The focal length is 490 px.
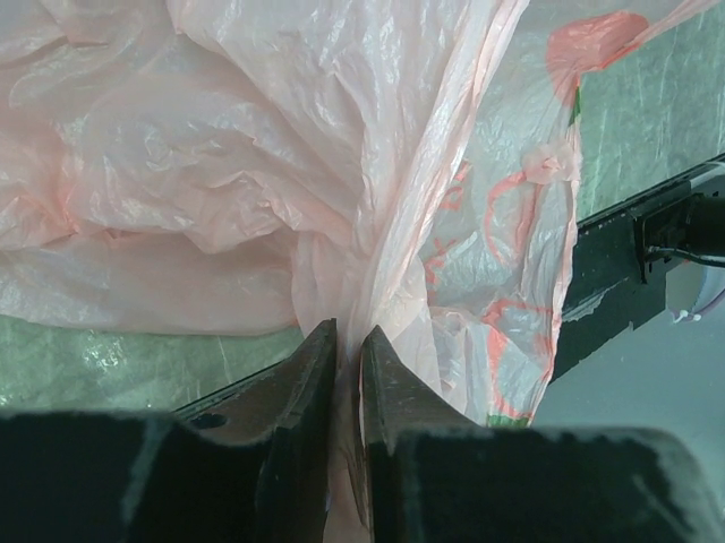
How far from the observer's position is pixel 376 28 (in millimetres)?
137

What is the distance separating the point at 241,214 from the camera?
0.216 metres

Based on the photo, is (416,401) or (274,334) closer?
(416,401)

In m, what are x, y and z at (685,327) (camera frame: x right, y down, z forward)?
(0.375, 0.065, 0.555)

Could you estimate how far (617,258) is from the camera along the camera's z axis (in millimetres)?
457

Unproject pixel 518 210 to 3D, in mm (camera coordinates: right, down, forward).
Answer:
(93, -36, 289)

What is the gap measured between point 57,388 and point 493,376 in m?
0.196

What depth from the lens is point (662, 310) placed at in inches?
20.37

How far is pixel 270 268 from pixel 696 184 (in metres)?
0.488

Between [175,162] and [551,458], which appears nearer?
[551,458]

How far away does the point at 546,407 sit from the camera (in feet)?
1.388

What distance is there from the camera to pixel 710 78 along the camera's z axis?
1.711ft

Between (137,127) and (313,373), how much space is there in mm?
159

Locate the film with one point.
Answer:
(175, 147)

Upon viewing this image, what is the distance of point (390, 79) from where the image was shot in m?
0.138

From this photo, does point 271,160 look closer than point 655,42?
Yes

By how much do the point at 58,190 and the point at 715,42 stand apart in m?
0.634

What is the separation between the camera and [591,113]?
1.353 ft
